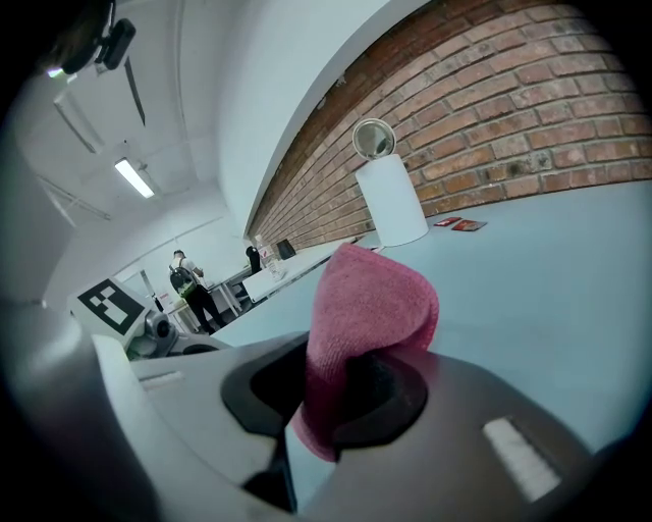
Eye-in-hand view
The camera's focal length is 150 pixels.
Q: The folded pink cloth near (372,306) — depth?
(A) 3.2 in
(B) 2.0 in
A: (A) 3.2 in
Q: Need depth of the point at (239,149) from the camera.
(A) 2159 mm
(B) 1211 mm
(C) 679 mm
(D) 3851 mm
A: (B) 1211 mm
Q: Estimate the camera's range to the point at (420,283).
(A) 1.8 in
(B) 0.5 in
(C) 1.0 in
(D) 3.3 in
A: (D) 3.3 in
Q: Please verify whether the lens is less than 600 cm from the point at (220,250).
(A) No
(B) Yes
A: (B) Yes
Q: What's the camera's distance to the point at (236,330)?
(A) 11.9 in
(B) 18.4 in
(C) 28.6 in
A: (A) 11.9 in
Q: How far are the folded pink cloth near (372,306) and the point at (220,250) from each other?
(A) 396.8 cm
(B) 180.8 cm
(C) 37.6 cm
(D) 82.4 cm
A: (A) 396.8 cm
